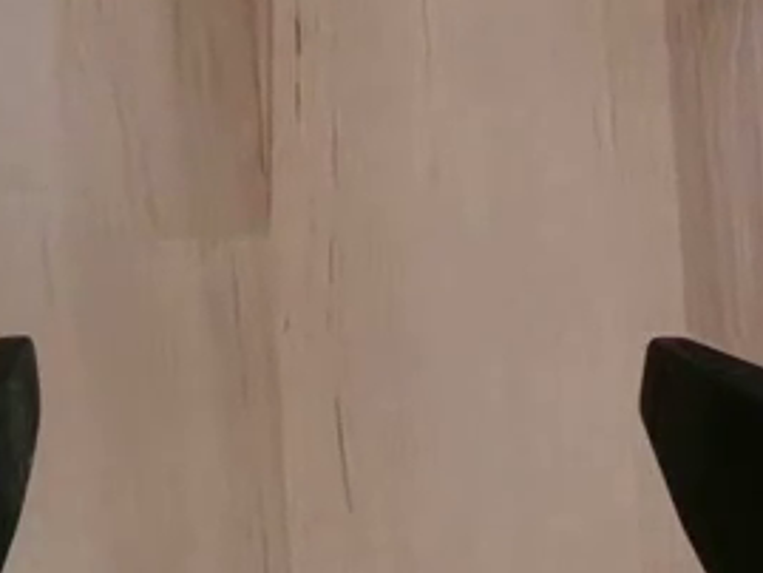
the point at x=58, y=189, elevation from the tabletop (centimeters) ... 0
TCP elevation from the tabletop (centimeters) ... 10
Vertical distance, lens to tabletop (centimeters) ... 21
